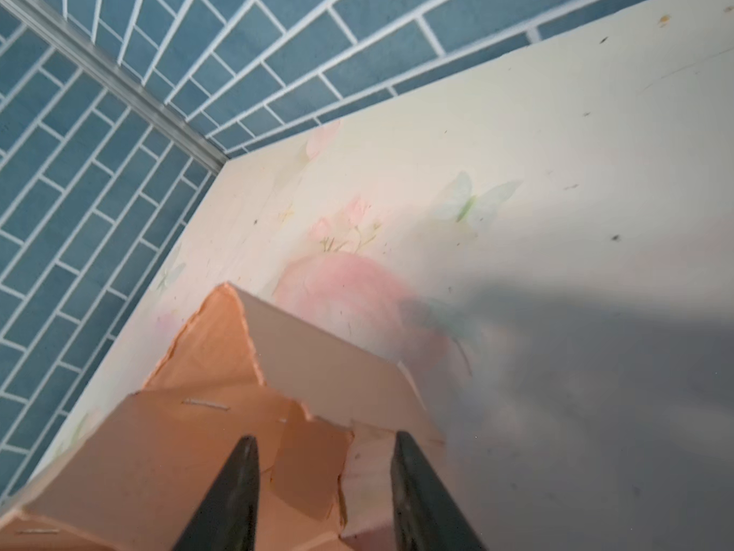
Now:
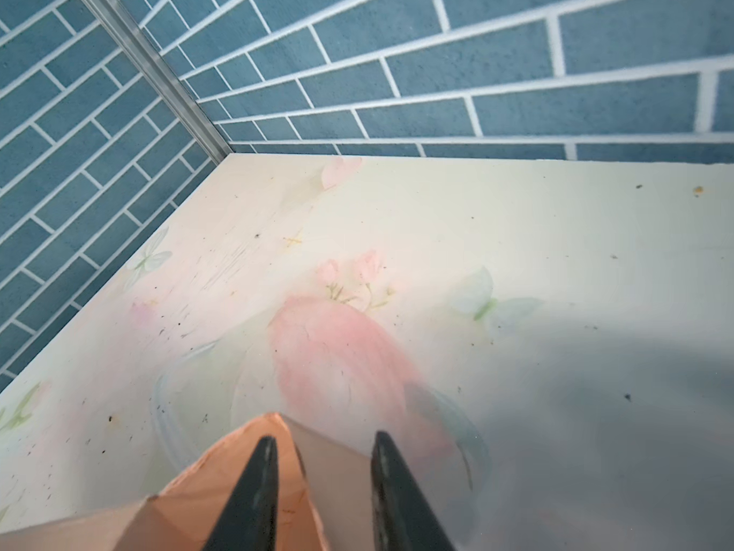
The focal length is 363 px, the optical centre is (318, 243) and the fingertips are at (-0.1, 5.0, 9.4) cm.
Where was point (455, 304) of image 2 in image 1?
[438, 214]
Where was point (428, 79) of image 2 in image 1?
[377, 12]
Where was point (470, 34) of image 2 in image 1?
out of view
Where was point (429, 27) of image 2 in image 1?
out of view
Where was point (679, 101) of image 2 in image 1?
out of view
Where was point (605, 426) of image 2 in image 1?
[594, 273]
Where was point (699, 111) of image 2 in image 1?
out of view
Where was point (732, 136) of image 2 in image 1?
out of view
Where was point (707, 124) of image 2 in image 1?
out of view
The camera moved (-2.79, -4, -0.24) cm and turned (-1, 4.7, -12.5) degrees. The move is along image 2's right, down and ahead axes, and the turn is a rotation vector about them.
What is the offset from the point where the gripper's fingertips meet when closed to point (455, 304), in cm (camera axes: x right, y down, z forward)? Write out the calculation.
Same point in image 1: (438, 214)
Lens distortion: small, but non-square pixels can throw off triangulation
Depth ≈ 21.7 cm
Right of the camera ≈ 8.2 cm
Down from the camera ≈ 3.3 cm
Offset = (right, down, depth) - fingertips = (8.2, 3.3, 21.7) - (-0.1, 5.0, 9.4) = (8.3, -1.7, 12.3) cm
If I closed now, would that point be between the fingertips? no
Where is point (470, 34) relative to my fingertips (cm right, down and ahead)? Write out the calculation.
Same point in image 1: out of view, so can't triangulate
Depth ≈ 23.4 cm
Right of the camera ≈ 9.8 cm
Down from the camera ≈ -12.7 cm
Offset = (right, down, depth) - fingertips = (9.8, -12.7, 23.4) - (-0.1, 5.0, 9.4) = (9.9, -17.7, 14.0) cm
If I closed now, would that point be between the fingertips? no
